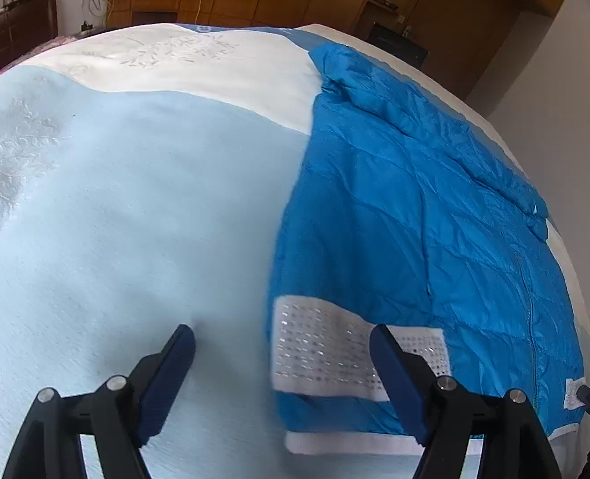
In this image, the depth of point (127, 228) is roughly 13.1 cm.
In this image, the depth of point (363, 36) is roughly 150.8 cm.
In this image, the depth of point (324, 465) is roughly 9.0 cm.
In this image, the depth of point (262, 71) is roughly 30.3 cm.
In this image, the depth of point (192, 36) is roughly 34.6 cm.
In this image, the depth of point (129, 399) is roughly 5.6 cm.
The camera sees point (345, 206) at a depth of 17.4 cm.
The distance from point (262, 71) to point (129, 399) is 36.4 cm.
